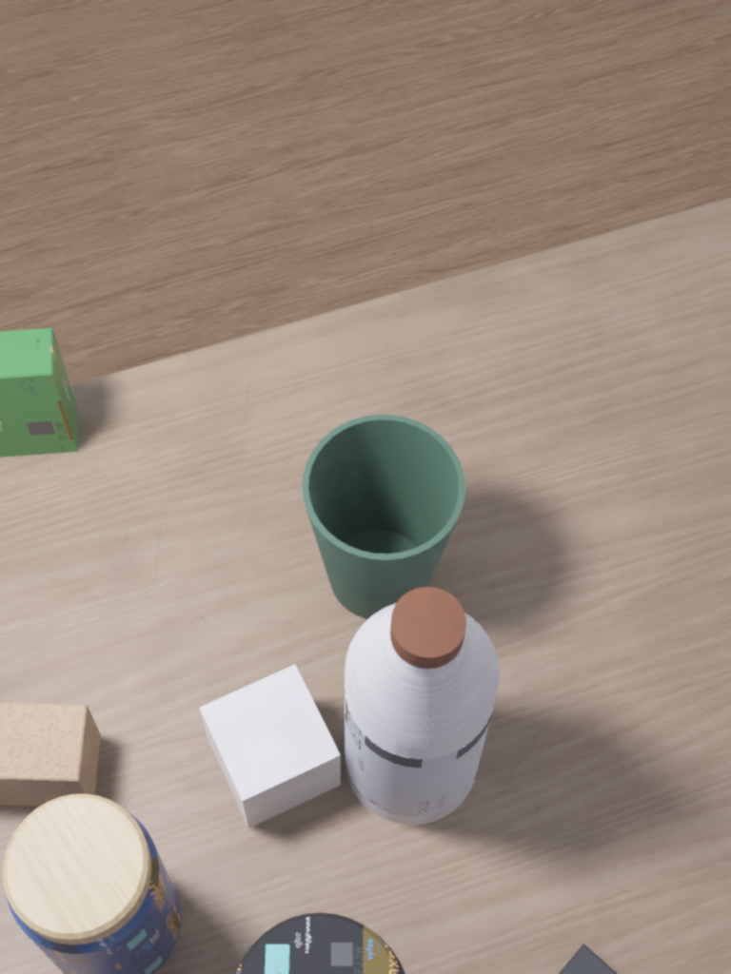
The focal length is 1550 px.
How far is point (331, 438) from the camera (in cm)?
74.2
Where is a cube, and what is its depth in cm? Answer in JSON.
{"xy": [271, 746], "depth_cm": 72.7}
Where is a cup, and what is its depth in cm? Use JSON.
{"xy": [382, 507], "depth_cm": 81.1}
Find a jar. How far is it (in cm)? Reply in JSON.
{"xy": [91, 888], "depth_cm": 62.6}
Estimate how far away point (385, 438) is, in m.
0.759
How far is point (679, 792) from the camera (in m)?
0.770
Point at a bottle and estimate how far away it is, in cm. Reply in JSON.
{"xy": [418, 707], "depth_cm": 63.5}
